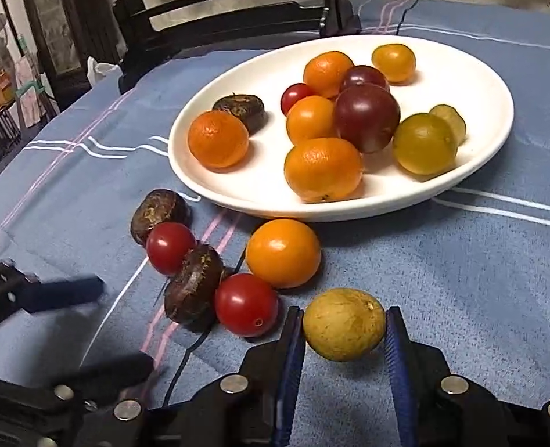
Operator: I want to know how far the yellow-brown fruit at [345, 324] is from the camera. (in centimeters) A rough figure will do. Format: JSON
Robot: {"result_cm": 11}
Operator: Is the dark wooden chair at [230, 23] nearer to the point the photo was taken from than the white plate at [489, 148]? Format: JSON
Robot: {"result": false}
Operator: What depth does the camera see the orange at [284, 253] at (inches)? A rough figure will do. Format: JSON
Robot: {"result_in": 6}
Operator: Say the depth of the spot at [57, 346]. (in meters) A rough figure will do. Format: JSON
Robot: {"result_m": 0.20}
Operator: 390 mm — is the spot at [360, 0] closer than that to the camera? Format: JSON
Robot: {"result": false}
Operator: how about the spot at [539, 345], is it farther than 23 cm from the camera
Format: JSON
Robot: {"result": false}
